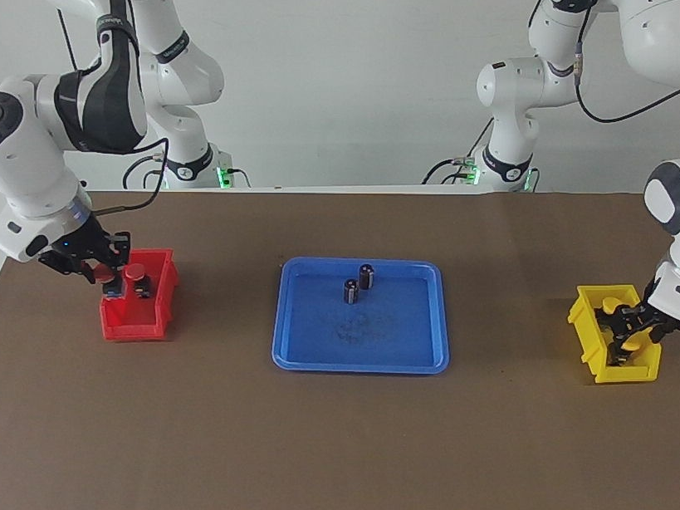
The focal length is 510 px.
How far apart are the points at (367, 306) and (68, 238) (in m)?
0.558
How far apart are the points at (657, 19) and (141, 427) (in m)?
1.024
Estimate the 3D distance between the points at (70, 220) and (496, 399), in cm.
75.4
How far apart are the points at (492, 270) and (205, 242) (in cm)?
64.0
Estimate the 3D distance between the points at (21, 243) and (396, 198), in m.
0.811
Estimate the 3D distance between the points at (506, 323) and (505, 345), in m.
0.053
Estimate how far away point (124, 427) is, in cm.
89.6
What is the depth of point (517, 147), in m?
1.250
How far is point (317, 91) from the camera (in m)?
1.722
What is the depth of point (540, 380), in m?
0.960
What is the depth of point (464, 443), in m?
0.890
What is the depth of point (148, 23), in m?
0.986
